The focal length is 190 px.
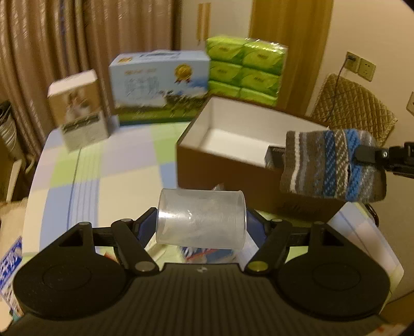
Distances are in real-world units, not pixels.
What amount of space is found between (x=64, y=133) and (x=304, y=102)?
111.5 cm

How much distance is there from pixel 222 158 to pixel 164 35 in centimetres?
127.2

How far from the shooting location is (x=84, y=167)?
0.428 m

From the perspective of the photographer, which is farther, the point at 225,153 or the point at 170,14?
the point at 170,14

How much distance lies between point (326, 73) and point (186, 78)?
807 mm

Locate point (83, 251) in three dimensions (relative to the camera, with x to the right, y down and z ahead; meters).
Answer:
(-0.048, 0.034, 0.061)

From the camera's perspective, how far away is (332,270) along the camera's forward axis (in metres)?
0.049

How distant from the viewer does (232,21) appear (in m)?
0.634

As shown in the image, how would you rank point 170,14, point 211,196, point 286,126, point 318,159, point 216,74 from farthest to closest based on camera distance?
point 170,14 → point 216,74 → point 286,126 → point 318,159 → point 211,196

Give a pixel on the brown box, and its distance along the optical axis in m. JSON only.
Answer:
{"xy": [222, 165], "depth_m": 0.325}

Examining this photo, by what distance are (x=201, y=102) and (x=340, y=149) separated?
0.439 m

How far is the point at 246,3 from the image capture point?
0.517 metres

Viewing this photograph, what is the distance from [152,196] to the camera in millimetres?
389

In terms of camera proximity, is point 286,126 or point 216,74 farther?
point 216,74

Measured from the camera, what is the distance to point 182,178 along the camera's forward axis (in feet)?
1.257

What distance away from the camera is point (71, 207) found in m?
0.343

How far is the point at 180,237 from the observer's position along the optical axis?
0.419ft

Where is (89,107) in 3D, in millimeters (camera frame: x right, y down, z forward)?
(-293, -150, 421)
